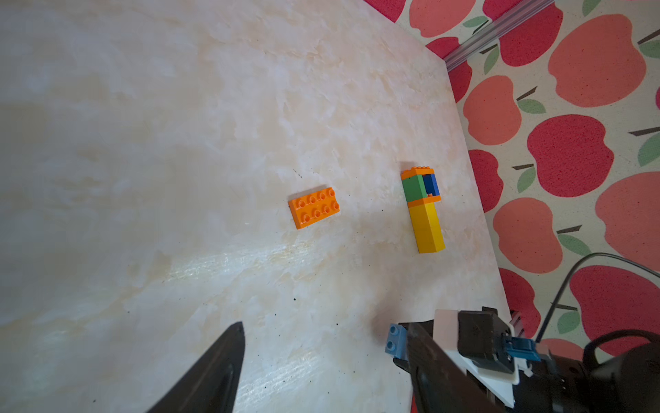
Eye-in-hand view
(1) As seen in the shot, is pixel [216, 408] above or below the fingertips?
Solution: Below.
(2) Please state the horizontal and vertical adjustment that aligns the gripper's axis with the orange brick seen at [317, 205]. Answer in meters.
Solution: 0.010 m to the left, 0.040 m down.
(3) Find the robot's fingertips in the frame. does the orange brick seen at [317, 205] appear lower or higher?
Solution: Higher.
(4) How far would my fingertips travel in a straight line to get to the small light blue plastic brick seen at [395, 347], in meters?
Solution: Roughly 0.217 m.
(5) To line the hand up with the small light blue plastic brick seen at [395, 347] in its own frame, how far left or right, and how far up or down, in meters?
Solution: 0.081 m to the right, 0.172 m down.
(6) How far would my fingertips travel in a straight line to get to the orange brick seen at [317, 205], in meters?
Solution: Roughly 0.188 m.
